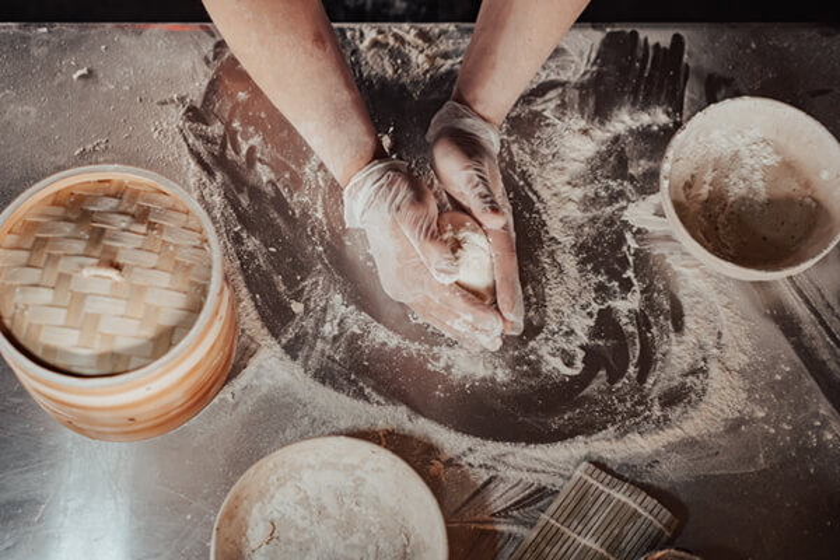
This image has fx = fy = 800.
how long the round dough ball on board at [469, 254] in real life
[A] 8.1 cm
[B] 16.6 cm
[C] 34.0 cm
[A] 8.1 cm
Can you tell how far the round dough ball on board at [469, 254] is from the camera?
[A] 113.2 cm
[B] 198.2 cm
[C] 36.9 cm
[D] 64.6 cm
[D] 64.6 cm
